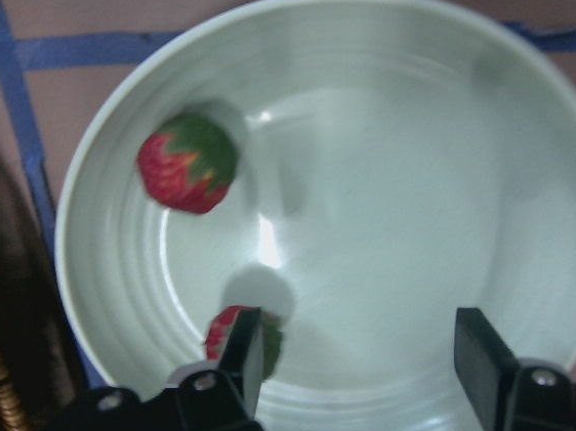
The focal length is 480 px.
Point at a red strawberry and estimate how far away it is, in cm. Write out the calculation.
Pixel: (188, 159)
Edge pixels: (145, 141), (230, 184)
Span in the image = √((230 − 145)² + (184 − 141)²) = 95 px
Physical span ≈ 2.9 cm
Depth = focal length × physical span ÷ span in the image = 480 × 2.9 ÷ 95 = 14.7 cm
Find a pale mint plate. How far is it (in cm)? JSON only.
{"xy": [424, 176], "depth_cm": 17.2}
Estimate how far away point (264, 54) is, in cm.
14.8
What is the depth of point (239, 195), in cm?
17.7
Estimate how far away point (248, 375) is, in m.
0.13
